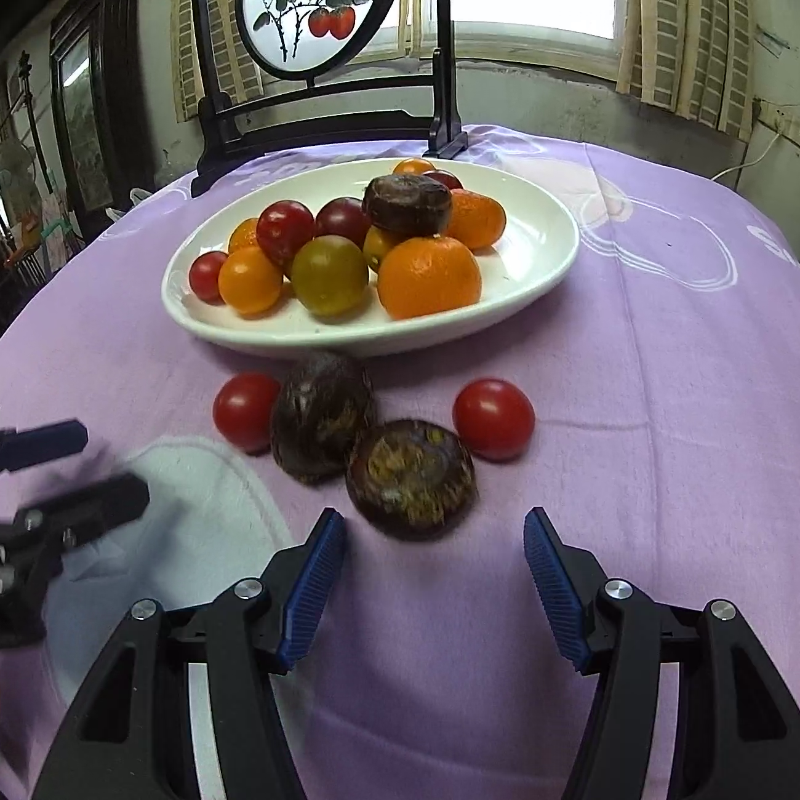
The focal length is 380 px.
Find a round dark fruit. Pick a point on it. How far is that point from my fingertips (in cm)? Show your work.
Where the fingertips would meet: at (438, 523), depth ≈ 12.9 cm
Round dark fruit: at (411, 477), depth ≈ 11.5 cm
Ahead = object depth - fingertip depth = 11.5 - 12.9 = -1.4 cm
Right of the fingertips ≈ -0.8 cm
Down from the fingertips ≈ -1.9 cm
Total distance = √(ahead² + right² + down²) = √((-1.4)² + (-0.8)² + (-1.9)²) = 2.5 cm
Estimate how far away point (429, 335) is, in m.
0.14
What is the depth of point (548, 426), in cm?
14.9
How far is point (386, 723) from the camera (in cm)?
8.6
